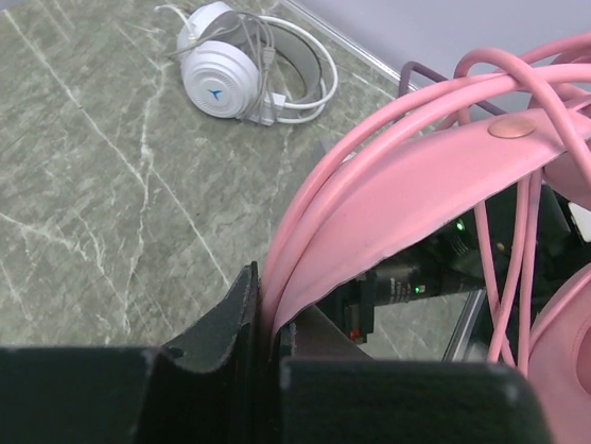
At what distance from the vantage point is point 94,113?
0.50 m

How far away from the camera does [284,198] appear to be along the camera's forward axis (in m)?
0.53

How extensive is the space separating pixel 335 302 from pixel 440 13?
1.762ft

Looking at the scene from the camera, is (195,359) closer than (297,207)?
Yes

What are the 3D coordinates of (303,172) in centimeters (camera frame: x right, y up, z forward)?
(1.1, 6.5, 55.2)

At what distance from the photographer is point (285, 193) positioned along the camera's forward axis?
1.736ft

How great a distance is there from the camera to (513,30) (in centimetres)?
60.4

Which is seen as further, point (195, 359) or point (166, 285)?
point (166, 285)

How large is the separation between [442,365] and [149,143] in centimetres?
52.0

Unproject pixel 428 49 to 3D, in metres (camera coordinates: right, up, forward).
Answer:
(0.221, 0.287, 0.693)

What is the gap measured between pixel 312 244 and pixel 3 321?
400mm

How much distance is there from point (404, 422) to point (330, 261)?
0.07 metres

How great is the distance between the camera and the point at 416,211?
98 mm

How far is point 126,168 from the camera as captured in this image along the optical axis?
19.06 inches

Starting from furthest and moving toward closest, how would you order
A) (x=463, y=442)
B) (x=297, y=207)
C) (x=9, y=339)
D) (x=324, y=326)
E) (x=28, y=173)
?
(x=28, y=173)
(x=9, y=339)
(x=297, y=207)
(x=324, y=326)
(x=463, y=442)

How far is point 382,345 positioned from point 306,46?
0.42 metres

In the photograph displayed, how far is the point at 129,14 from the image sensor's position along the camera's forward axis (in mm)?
588

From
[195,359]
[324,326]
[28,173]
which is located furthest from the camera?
[28,173]

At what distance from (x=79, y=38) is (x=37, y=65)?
6.8 centimetres

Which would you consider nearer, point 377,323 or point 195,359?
point 195,359

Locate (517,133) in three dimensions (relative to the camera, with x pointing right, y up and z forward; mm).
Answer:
(57, 23, 106)

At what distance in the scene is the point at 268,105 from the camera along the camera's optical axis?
516 mm

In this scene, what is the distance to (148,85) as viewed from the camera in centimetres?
54.4
